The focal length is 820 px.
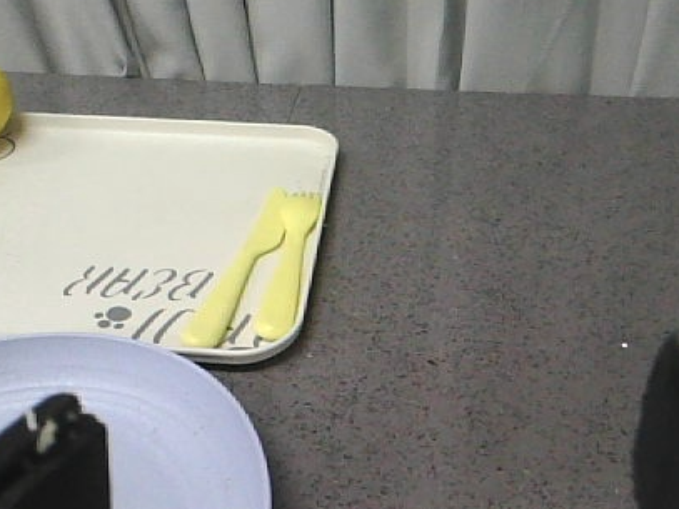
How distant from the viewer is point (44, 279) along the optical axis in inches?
19.56

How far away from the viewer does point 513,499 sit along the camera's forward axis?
1.209 feet

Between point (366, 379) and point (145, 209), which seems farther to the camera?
point (145, 209)

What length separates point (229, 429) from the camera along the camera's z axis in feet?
1.215

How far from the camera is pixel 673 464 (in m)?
0.104

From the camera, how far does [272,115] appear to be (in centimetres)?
68.4

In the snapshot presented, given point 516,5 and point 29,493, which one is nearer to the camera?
point 29,493

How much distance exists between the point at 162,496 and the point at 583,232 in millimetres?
316

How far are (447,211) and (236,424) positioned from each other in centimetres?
25.1

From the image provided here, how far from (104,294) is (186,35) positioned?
331 millimetres

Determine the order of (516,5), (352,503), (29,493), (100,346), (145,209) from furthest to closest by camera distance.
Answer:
(516,5)
(145,209)
(100,346)
(352,503)
(29,493)

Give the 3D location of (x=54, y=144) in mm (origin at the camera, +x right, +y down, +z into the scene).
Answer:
(-220, -85, 636)

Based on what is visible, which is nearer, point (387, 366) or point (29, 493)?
point (29, 493)

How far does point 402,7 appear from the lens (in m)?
0.696

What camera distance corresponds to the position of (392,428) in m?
0.403

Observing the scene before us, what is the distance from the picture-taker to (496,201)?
57.1cm

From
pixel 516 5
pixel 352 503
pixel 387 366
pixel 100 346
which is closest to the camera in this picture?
pixel 352 503

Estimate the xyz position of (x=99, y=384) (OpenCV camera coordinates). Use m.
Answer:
(-0.118, 0.064, 0.410)

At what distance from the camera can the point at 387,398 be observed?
0.419 metres

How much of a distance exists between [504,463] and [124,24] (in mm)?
529

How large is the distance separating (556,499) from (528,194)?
261 millimetres

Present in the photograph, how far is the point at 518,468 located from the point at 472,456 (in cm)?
2.1

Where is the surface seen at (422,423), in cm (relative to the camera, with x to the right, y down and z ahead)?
(4.1, 8.2, 40.5)
